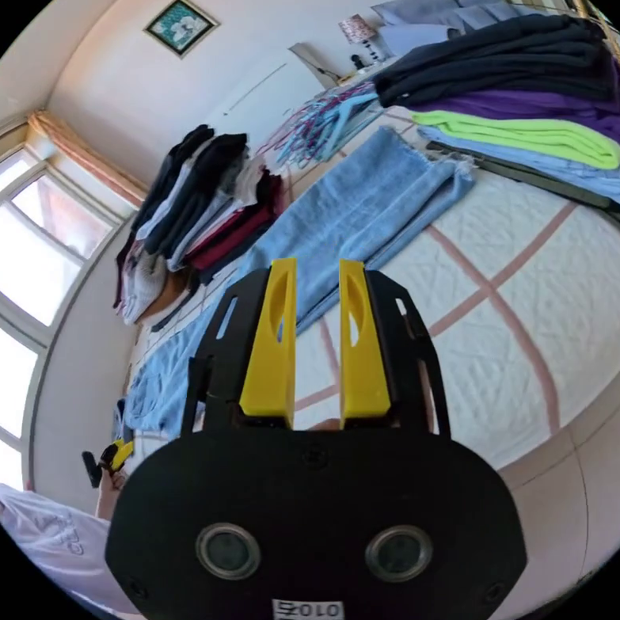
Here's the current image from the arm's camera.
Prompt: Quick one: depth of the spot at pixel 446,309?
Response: Around 8.0 inches

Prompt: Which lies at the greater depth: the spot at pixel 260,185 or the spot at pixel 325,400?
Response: The spot at pixel 260,185

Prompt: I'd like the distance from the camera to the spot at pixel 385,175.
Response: Around 12.5 inches

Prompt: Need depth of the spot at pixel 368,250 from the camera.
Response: Around 11.2 inches

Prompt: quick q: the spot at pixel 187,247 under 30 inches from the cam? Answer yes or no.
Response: Yes

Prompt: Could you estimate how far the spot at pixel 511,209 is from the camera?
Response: Around 7.1 inches

